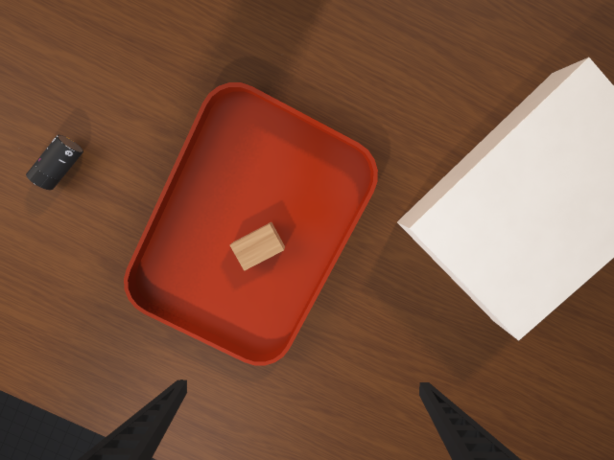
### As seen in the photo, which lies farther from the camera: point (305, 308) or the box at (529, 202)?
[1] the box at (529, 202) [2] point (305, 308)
[2] point (305, 308)

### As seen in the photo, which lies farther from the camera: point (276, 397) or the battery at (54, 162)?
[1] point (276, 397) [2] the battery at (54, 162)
[1] point (276, 397)

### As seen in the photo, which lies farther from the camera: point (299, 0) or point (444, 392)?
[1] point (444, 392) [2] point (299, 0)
[1] point (444, 392)

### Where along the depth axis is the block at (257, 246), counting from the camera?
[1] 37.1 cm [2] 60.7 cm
[1] 37.1 cm

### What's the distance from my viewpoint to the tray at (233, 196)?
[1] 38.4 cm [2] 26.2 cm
[1] 38.4 cm

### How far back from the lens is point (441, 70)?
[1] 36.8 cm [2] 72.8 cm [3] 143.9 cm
[1] 36.8 cm

